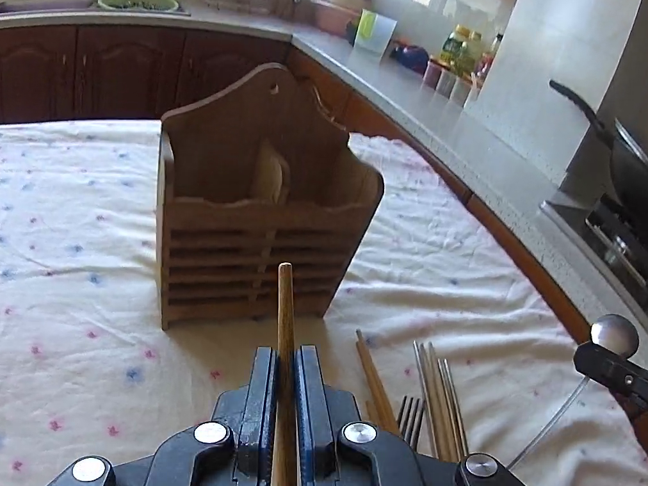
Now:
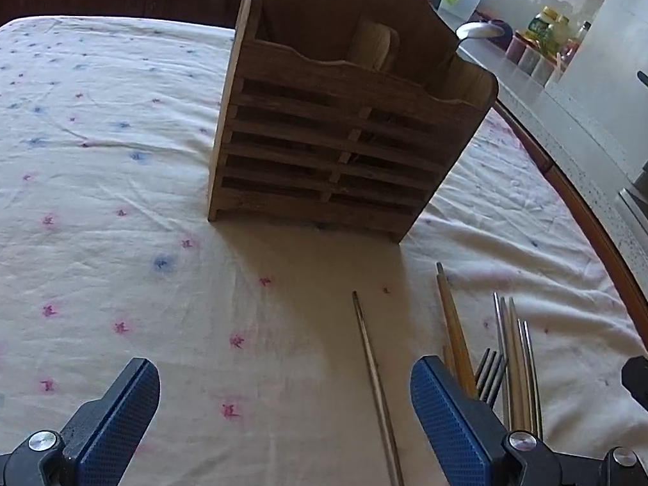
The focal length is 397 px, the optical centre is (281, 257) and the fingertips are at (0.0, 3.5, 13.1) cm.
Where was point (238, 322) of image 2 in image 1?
[199, 412]
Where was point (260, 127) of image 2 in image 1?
[190, 260]
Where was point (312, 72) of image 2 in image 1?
[223, 214]
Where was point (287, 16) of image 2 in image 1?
[198, 157]
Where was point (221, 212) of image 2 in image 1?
[172, 322]
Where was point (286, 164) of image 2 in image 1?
[216, 282]
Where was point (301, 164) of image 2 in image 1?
[228, 280]
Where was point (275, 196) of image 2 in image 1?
[212, 304]
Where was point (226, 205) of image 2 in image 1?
[174, 317]
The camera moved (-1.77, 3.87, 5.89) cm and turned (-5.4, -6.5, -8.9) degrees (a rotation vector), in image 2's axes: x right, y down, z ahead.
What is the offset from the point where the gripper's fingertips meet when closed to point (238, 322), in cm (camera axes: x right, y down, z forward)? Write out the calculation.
In image 1: (199, 412)
Lens distortion: too large to triangulate
Estimated depth ≈ 20.2 cm
Right of the camera = (x - centre x) × depth / focal length = (238 - 281) × 20.2 / 397 = -2.2 cm
Down from the camera = (y - centre y) × depth / focal length = (322 - 257) × 20.2 / 397 = 3.3 cm
From the fingertips = (right, down, depth) - fingertips = (-2.2, 3.3, 20.2) - (0.0, 3.5, 13.1) = (-2.2, -0.2, 7.1) cm
If I closed now, would that point be between the fingertips? no
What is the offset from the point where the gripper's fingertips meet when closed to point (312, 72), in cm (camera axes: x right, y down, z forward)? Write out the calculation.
In image 1: (223, 214)
Lens distortion: too large to triangulate
Estimated depth ≈ 17.6 cm
Right of the camera ≈ 1.5 cm
Down from the camera ≈ -8.9 cm
From the fingertips = (right, down, depth) - fingertips = (1.5, -8.9, 17.6) - (0.0, 3.5, 13.1) = (1.5, -12.4, 4.5) cm
If I closed now, would that point be between the fingertips? no
